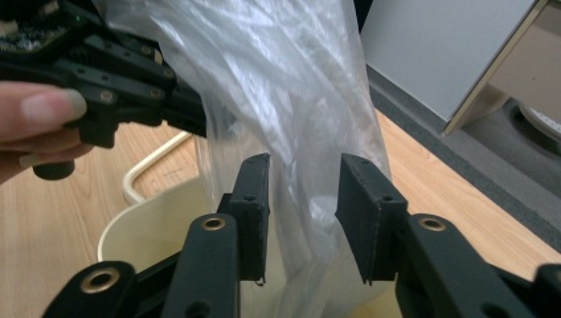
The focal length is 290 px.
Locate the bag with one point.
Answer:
[278,100]

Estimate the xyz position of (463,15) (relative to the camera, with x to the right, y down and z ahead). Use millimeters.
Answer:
(779, -608, 1209)

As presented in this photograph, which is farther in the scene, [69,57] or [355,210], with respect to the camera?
[69,57]

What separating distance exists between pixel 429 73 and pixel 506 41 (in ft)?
1.088

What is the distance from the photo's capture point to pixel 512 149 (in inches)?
57.59

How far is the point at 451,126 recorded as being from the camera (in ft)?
4.708

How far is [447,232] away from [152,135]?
0.414m

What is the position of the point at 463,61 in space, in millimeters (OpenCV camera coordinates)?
(823, -434, 1277)

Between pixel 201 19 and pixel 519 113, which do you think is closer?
pixel 201 19

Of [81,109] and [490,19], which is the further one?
[490,19]

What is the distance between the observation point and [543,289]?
54 millimetres

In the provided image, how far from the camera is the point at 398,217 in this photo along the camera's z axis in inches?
2.90

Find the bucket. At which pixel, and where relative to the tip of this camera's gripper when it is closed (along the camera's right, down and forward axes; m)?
(152, 224), offset (-0.095, 0.038, 0.083)

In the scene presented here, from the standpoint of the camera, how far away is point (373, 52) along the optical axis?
5.386 ft

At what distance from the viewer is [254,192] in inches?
3.04

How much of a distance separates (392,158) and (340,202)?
0.381m

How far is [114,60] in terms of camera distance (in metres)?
0.153

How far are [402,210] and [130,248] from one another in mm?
178

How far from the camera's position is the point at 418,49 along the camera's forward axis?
1422mm
